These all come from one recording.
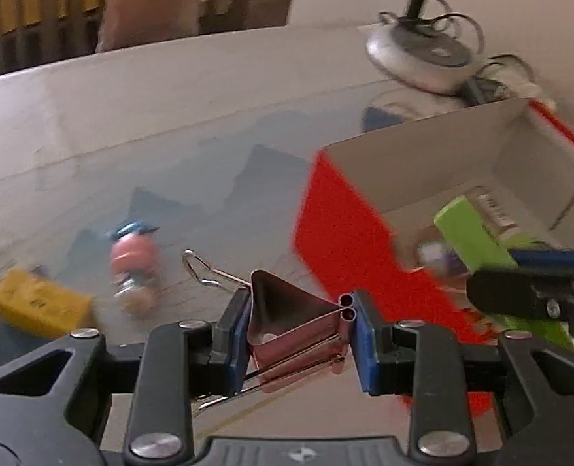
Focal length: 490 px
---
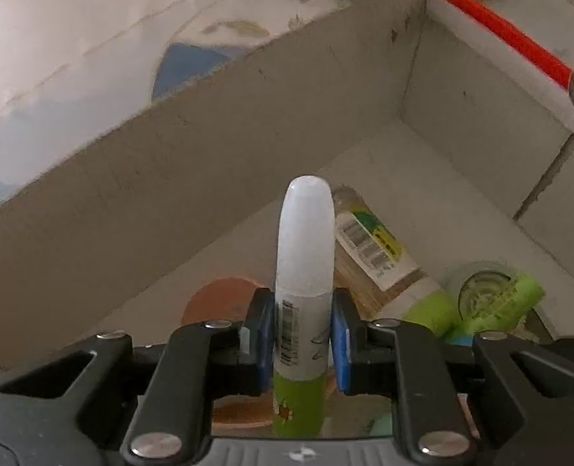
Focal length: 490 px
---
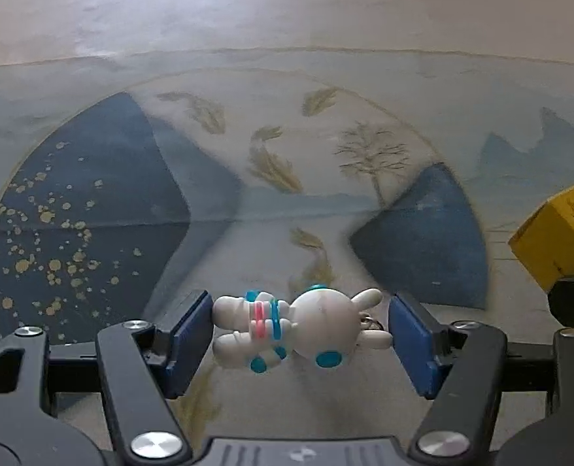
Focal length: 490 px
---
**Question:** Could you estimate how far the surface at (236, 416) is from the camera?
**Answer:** The depth is 0.167m.

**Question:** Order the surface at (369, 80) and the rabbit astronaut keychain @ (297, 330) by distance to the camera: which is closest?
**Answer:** Should be the rabbit astronaut keychain @ (297, 330).

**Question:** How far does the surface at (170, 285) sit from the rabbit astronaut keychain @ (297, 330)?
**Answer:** Around 0.075m.

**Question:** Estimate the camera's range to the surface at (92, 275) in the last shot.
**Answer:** Approximately 0.196m.

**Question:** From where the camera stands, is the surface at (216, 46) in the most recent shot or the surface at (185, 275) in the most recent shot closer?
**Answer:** The surface at (185, 275) in the most recent shot is nearer the lens.

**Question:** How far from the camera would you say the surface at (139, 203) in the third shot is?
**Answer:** I'd estimate 0.221m.

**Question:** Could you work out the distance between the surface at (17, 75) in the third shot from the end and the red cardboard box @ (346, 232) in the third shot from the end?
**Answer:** I get 0.434m.

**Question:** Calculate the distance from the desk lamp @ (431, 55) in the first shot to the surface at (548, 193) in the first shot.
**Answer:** 0.272m or so.

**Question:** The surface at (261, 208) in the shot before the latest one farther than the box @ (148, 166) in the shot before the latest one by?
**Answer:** 0.080m farther.

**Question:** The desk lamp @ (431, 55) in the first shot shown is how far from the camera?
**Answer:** It's 0.619m away.

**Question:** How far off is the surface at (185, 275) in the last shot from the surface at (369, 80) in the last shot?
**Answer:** Around 0.175m, point to point.

